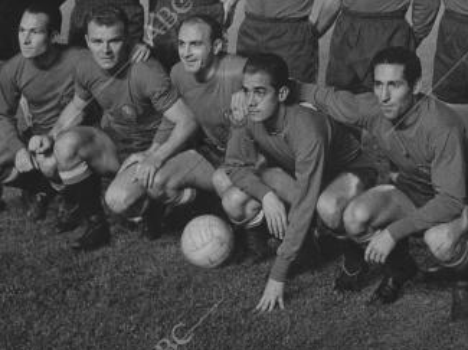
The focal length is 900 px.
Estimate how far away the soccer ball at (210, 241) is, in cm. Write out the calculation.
Edges: (180, 241), (235, 241)
True span: about 21.9 cm
Span in pixels = 235 - 180 = 55 px
Distance = focal length * true span / span in pixels = 900 * 21.9 / 55 = 358.4 cm
